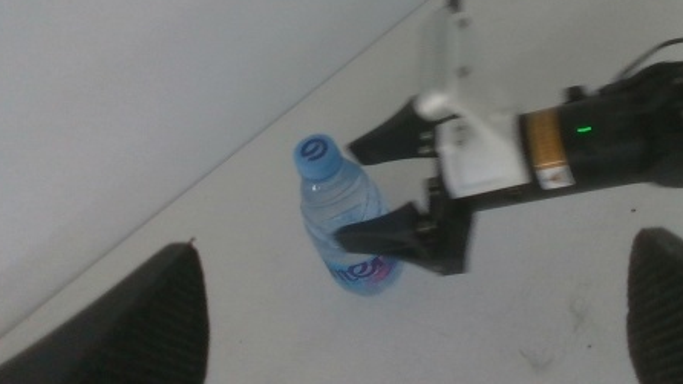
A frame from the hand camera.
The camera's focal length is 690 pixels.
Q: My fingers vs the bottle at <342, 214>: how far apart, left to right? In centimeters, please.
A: 4.2 cm to the left
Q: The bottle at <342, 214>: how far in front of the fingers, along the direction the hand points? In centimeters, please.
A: 33.1 cm
